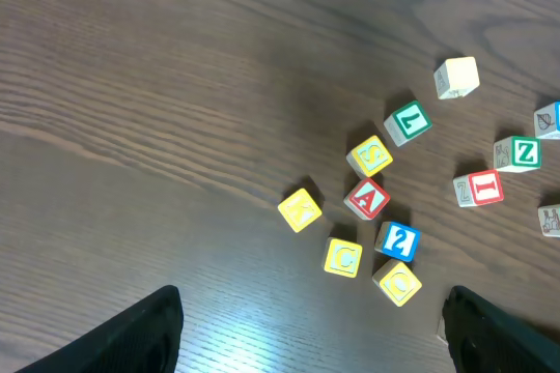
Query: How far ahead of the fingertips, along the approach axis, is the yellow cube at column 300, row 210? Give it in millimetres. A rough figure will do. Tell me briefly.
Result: 195 millimetres from the fingertips.
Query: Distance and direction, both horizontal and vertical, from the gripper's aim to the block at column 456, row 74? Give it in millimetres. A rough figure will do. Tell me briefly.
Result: Shift it 143 millimetres to the right and 27 millimetres up.
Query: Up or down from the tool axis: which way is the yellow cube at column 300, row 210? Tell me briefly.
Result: You'd move down.
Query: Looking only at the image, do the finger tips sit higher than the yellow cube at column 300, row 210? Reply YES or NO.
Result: NO.
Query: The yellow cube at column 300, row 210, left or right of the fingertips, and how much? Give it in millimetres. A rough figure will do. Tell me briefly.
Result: About 9 millimetres to the left, I think.
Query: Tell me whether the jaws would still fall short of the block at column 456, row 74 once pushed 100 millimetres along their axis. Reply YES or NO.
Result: YES
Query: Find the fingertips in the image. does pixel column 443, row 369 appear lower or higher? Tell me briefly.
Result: In the image, pixel column 443, row 369 appears lower than the fingertips.
